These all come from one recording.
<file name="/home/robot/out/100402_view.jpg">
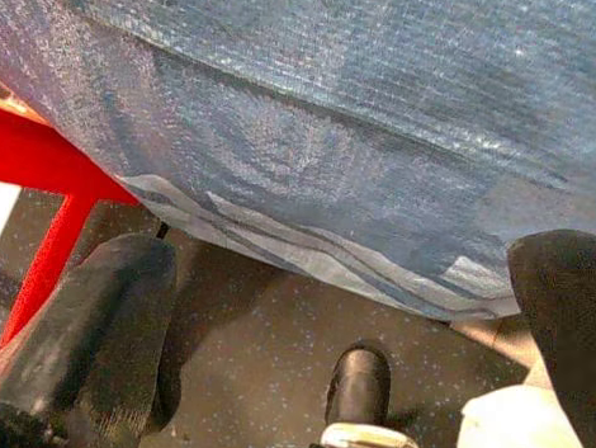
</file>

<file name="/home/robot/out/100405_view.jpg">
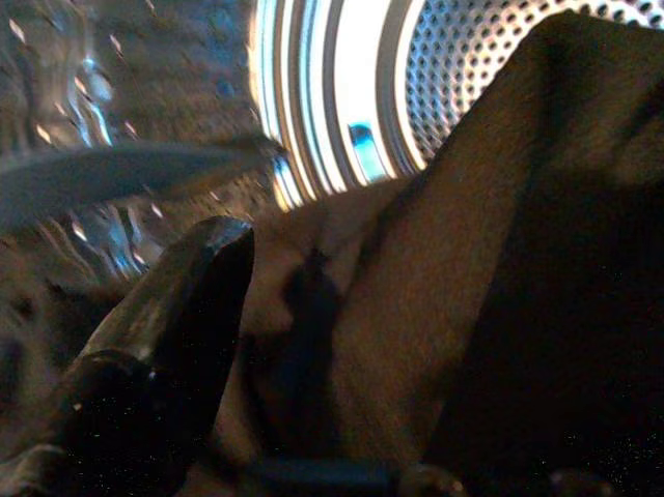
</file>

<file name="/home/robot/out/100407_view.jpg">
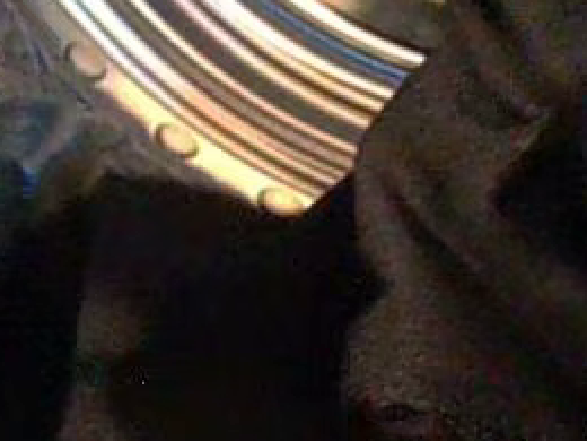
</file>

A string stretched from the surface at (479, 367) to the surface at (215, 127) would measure 35 cm.
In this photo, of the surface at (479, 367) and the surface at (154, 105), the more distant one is the surface at (154, 105).
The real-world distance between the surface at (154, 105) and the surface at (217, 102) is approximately 3 cm.
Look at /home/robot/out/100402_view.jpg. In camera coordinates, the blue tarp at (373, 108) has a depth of 15 cm.
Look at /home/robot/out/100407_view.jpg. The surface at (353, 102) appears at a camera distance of 44 cm.
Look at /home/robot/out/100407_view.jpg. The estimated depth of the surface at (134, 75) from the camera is 43 cm.
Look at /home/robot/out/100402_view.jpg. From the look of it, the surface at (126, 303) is 7 cm from the camera.
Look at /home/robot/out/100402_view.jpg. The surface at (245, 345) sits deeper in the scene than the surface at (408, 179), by 47 cm.
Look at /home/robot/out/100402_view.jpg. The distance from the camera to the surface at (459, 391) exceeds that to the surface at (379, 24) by 49 cm.
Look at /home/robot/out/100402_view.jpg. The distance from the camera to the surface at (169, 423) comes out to 66 cm.
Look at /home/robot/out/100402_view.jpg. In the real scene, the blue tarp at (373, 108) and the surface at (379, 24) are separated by 3 cm, point to point.
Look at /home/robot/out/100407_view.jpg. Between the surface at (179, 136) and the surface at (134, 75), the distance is 4 cm.
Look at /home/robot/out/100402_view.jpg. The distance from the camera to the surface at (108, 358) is 6 cm.
